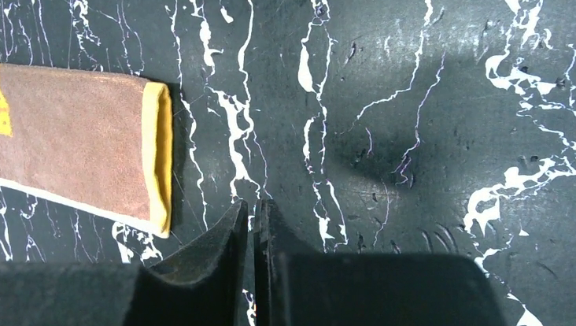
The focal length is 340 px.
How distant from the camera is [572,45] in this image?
160 millimetres

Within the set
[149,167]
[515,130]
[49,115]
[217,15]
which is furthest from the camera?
[49,115]

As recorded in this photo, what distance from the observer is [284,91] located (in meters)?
0.214

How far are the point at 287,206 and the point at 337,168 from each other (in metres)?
0.045

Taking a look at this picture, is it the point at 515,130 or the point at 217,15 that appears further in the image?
the point at 217,15

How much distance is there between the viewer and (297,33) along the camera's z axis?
0.203 metres

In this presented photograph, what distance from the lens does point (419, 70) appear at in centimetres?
18.4

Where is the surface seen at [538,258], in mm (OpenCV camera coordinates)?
(132, 50, 185)

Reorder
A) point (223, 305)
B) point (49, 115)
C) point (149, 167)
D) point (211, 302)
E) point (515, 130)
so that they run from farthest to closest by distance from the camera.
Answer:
point (49, 115), point (149, 167), point (515, 130), point (223, 305), point (211, 302)

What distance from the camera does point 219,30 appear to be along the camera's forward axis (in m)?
0.220

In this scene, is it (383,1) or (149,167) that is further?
(149,167)

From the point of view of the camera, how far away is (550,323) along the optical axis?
19.0 cm

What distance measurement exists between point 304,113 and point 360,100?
0.114 ft

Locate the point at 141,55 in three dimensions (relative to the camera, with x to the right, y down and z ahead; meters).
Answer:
(-0.109, -0.080, 0.248)

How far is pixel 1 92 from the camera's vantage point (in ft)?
1.006

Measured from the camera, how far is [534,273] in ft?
0.613

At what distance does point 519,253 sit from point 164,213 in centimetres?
23.6

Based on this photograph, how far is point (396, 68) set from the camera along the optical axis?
0.188 m

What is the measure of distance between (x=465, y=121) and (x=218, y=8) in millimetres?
162

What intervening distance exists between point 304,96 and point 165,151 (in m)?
0.117

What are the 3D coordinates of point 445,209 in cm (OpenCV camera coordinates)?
(8.9, 2.6, 19.6)

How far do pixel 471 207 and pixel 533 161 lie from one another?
0.037m
